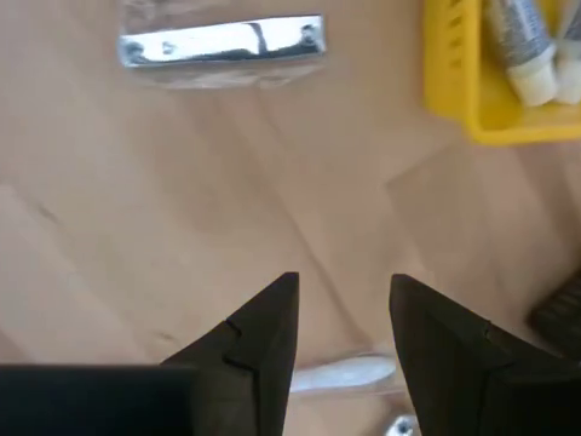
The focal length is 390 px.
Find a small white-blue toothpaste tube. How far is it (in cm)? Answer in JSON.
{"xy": [529, 46], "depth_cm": 15.9}
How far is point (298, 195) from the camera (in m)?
0.181
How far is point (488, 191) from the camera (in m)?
0.202
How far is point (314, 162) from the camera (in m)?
0.180
